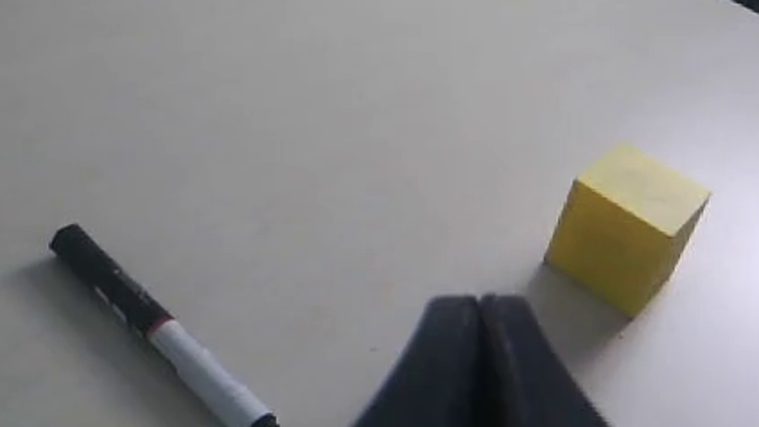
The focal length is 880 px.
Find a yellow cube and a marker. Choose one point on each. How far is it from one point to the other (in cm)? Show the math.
Yellow cube: at (630, 216), depth ≈ 43.6 cm
Marker: at (226, 399), depth ≈ 36.0 cm
Offset across the image ≈ 18.9 cm
Depth offset = 43.6 - 36.0 = 7.6 cm
Distance = √(offset across the image² + depth offset²) = √(18.9² + 7.6²) = 20.4 cm
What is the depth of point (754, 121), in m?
0.677
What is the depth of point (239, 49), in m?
0.602
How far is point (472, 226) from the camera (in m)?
0.496
